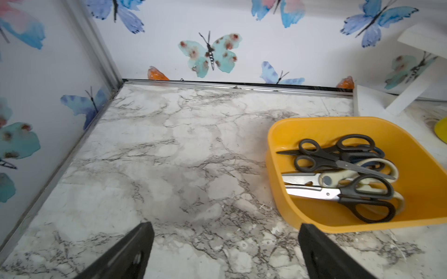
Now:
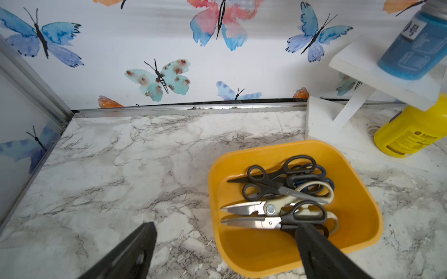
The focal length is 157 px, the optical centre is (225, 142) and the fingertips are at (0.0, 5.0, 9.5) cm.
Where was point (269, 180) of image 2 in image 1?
[325, 153]
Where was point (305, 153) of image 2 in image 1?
[362, 131]
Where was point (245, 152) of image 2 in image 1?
[301, 120]
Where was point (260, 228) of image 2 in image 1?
[316, 198]
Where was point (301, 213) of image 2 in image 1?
[361, 188]
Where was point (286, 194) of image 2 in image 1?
[345, 168]
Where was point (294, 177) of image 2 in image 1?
[351, 154]
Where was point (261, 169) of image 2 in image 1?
[314, 143]
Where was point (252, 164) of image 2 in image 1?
[304, 138]
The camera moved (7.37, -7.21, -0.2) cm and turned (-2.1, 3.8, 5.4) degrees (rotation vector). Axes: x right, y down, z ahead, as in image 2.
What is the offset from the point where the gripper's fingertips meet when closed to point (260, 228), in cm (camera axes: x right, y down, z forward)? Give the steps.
Same point in image 1: (316, 198)
Lens distortion: small
Corrected for the turn = (316, 198) rotated by (2.1, -3.8, -5.4) degrees = (306, 182)
Disparity in x = 306 − 260 = 46 px
Pixels from centre = 306 − 225 = 81 px
Depth = (focal length × move right − pixels from centre × move ahead) ÷ disparity = (157 × 7.37 − 81 × (-0.2)) ÷ 46 = (1157.09 − (-16.2)) ÷ 46 = 1173.29 ÷ 46 = 25.5 cm
Right of the camera ≈ 5.7 cm
Down from the camera ≈ 13.1 cm
Offset = (right, down, depth) − fingertips = (5.7, 13.1, 25.5) − (0.0, 5.0, 9.5) = (5.7, 8.1, 16.0) cm
Between the fingers? no
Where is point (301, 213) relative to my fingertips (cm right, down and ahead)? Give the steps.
Same point in image 1: (361, 188)
Lens distortion: small
Corrected for the turn = (361, 188) rotated by (2.1, -3.8, -5.4) degrees = (346, 168)
Disparity in x = 346 − 301 = 45 px
Pixels from centre = 346 − 225 = 121 px
Depth = (focal length × move right − pixels from centre × move ahead) ÷ disparity = (157 × 7.37 − 121 × (-0.2)) ÷ 45 = (1157.09 − (-24.2)) ÷ 45 = 1181.29 ÷ 45 = 26.3 cm
Right of the camera ≈ 12.6 cm
Down from the camera ≈ 11.1 cm
Offset = (right, down, depth) − fingertips = (12.6, 11.1, 26.3) − (0.0, 5.0, 9.5) = (12.6, 6.1, 16.8) cm
Between the fingers? no
